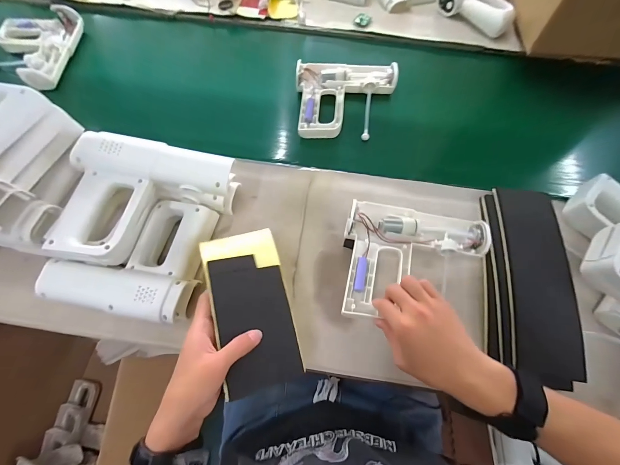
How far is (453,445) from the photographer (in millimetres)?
803

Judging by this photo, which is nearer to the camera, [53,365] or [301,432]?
[301,432]

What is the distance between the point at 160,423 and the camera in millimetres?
285

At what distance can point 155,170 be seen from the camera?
401 mm

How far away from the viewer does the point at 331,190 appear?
0.528m

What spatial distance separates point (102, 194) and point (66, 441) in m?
1.063

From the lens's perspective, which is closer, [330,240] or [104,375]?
[330,240]

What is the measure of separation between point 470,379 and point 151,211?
47.7 centimetres

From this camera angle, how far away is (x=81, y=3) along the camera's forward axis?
0.713 m

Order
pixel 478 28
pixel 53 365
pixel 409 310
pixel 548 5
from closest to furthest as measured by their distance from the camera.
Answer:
pixel 409 310, pixel 548 5, pixel 478 28, pixel 53 365

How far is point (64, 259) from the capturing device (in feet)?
1.365

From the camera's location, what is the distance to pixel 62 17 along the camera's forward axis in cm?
65.7

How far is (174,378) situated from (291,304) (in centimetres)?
18.7

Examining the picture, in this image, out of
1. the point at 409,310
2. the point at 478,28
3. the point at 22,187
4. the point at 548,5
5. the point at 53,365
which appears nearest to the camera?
the point at 409,310

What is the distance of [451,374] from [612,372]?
37.1 centimetres

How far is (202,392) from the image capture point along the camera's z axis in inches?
11.63

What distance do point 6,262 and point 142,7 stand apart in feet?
2.154

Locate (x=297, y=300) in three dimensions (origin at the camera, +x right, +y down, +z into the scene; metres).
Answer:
(-0.019, 0.107, 0.446)

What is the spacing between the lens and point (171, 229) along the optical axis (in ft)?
1.573

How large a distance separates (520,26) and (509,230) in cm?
50.1

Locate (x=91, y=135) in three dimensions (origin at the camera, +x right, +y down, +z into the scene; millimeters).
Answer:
(-298, -133, 388)

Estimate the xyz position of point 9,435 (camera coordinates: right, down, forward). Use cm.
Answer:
(-96.8, 65.5, 91.4)

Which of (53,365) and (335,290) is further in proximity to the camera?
(53,365)
